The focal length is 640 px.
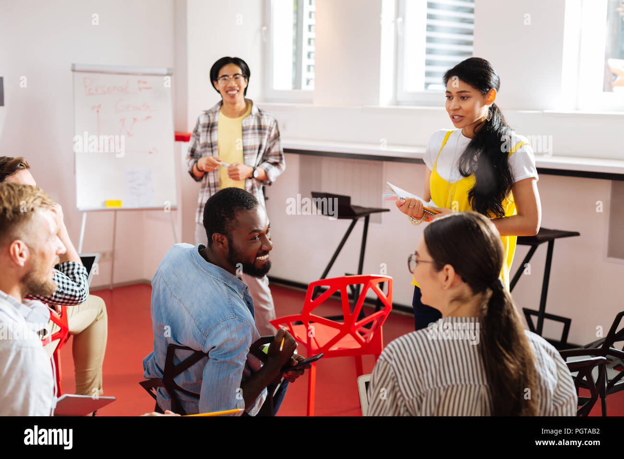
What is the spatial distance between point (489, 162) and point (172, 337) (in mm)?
1147

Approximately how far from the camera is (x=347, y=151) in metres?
4.24

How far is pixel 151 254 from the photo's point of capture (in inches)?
200

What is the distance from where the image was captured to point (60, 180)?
4582 mm

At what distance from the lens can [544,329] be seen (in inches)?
148

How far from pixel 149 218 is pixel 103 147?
89 centimetres

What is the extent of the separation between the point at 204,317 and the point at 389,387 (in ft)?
2.08

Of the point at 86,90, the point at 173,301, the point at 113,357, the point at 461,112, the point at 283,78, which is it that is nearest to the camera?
the point at 173,301

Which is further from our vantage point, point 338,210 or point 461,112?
point 338,210

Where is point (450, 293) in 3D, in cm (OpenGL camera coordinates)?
(27, -12, -124)

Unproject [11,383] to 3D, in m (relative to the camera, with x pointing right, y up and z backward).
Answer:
(-0.56, -0.29, -1.19)

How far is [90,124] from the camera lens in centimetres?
427

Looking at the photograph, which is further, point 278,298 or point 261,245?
point 278,298

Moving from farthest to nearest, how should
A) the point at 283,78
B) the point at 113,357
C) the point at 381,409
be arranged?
the point at 283,78 > the point at 113,357 > the point at 381,409

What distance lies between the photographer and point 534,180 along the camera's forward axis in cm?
210

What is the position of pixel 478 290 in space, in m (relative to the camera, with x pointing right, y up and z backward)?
(0.32, -0.12, -1.22)

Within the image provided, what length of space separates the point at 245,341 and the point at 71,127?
3.51 metres

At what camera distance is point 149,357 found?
1926 mm

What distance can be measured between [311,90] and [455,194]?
3.23 metres

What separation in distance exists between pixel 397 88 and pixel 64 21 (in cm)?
238

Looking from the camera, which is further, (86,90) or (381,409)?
(86,90)

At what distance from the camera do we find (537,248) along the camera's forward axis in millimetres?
3725

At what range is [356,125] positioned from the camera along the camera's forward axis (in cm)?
462
